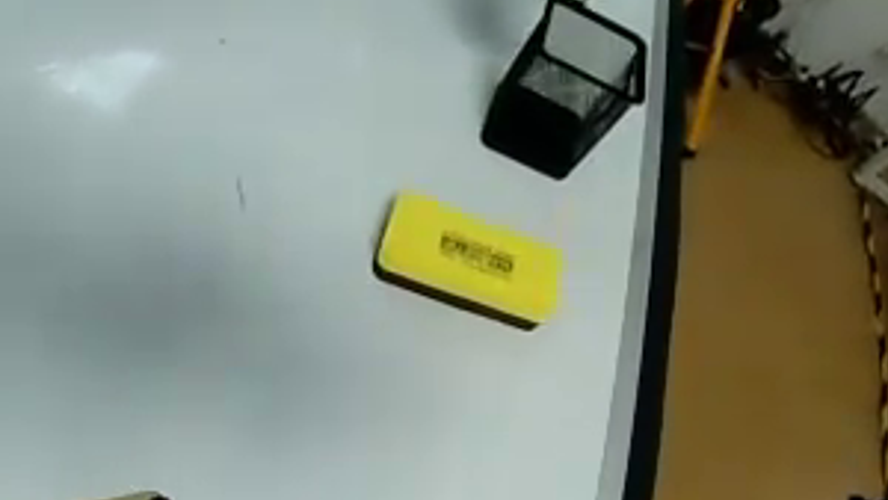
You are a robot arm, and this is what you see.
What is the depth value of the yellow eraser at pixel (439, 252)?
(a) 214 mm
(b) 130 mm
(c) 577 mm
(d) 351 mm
(d)
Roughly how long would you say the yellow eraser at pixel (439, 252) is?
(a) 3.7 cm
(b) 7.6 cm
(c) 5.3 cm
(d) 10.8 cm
(d)
